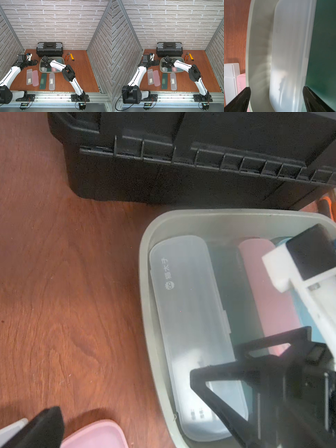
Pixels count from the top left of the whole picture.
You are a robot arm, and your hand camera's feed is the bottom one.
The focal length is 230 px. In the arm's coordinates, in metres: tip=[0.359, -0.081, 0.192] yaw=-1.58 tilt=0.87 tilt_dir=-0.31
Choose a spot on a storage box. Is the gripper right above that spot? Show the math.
Storage box: pixel (144, 284)
Going straight down, the gripper lands at: (117, 388)
Offset right in the picture ≈ 0.011 m
Offset up in the picture ≈ 0.093 m
Picture right, in the arm's axes = (cos(yaw), sin(yaw)) = (cos(-1.58), sin(-1.58)) = (-0.009, -1.000)
Picture up, in the arm's axes = (-sin(yaw), cos(yaw)) = (1.000, -0.009)
Move = offset right × picture right + offset up × picture up = 0.011 × (-0.009, -1.000) + 0.093 × (1.000, -0.009) = (0.093, -0.012) m
New position = tip + move = (0.359, -0.081) + (0.093, -0.012) = (0.452, -0.093) m
Length of the move = √(0.093² + (-0.012)²) = 0.094 m
Lined up (within 0.02 m)? 0.094 ≥ 0.02, so no
